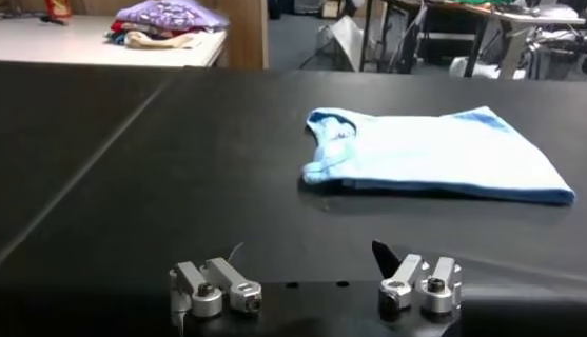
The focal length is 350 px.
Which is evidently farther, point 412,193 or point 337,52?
point 337,52

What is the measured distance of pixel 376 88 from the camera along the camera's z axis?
666 millimetres

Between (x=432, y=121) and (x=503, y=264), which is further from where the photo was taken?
(x=432, y=121)

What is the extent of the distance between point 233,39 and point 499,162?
1.062 meters

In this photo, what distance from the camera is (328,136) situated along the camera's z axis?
1.533 feet

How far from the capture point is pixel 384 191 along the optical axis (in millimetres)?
386

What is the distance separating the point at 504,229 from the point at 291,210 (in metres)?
0.214

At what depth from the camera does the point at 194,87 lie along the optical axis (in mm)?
639

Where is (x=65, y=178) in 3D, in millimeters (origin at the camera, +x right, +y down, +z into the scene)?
(-255, 11, 388)

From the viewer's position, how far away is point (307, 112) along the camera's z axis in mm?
564

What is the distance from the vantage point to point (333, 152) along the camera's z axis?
0.422 m

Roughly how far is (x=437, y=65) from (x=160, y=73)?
358.1cm

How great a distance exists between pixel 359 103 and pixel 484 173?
0.861 ft

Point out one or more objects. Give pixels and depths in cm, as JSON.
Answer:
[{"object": "T-shirt", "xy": [433, 154], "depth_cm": 42.7}]

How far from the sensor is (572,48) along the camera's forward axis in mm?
1488

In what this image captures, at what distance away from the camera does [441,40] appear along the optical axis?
379.6 centimetres

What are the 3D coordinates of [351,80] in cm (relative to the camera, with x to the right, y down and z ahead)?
(11.8, -17.8, 70.1)

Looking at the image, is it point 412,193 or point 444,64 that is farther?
point 444,64
